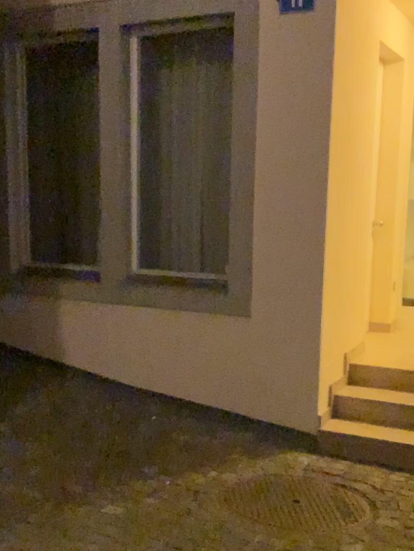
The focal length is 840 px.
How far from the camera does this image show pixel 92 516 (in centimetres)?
351

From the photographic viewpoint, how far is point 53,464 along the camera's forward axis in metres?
4.10

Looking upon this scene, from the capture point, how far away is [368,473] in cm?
427

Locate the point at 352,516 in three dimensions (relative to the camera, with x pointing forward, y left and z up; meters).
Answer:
(3.70, -0.65, -1.08)

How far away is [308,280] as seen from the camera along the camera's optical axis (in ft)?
15.6

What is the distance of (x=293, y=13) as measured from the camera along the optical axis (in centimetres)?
466

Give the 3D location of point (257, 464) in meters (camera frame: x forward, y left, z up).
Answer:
(4.31, -0.26, -0.99)

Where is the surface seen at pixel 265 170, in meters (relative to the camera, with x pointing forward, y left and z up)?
(4.83, -0.33, 0.60)

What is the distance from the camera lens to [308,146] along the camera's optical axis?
4.67 metres

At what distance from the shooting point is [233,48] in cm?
492

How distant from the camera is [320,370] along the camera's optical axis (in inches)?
191

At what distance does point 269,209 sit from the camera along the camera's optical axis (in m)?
4.84
